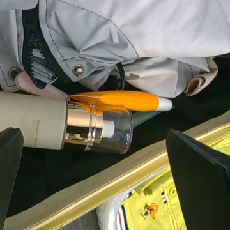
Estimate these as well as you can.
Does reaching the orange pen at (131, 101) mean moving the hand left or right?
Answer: right
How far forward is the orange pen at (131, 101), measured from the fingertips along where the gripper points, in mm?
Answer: 68
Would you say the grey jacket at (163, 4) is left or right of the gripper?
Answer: right
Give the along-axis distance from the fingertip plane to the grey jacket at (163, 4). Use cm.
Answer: 11.5
